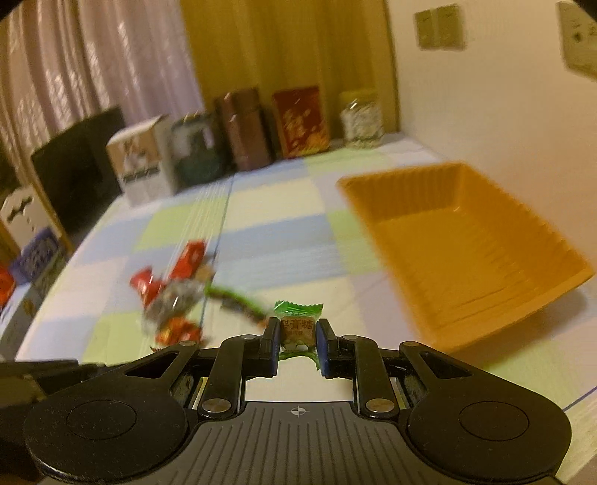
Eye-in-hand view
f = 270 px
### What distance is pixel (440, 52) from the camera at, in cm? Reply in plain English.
Pixel (440, 52) sits 37.7 cm from the camera.

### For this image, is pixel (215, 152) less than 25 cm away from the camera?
No.

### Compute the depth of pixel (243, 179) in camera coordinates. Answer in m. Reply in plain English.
Seen from the camera, pixel (243, 179) lies at a depth of 0.598 m.

